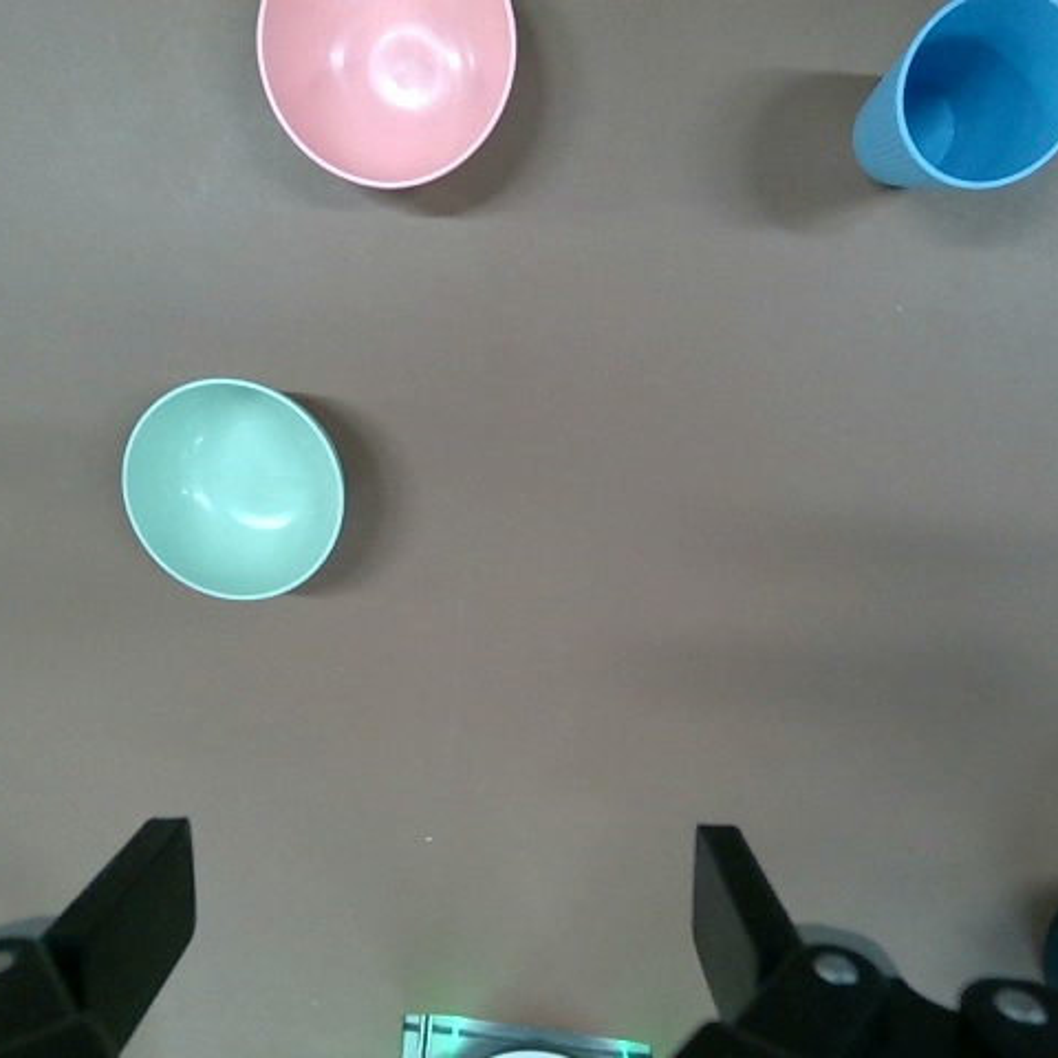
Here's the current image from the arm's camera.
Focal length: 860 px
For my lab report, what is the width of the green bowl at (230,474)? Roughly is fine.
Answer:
Something like 5 inches.
